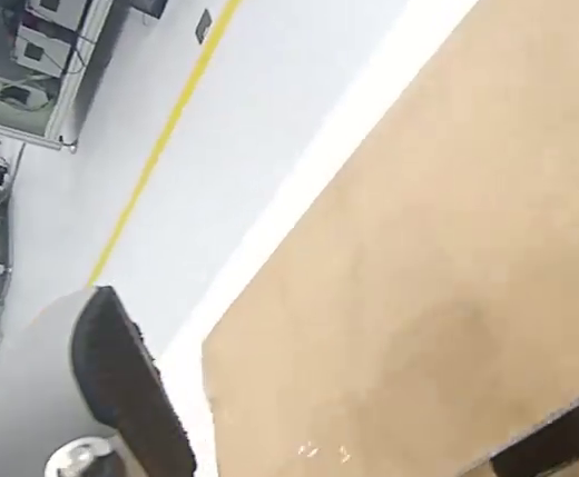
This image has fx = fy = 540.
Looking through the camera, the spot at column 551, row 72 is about 0.4 feet away.
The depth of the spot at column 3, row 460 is 0.3 feet.
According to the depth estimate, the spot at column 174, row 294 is 7.2 feet from the camera.
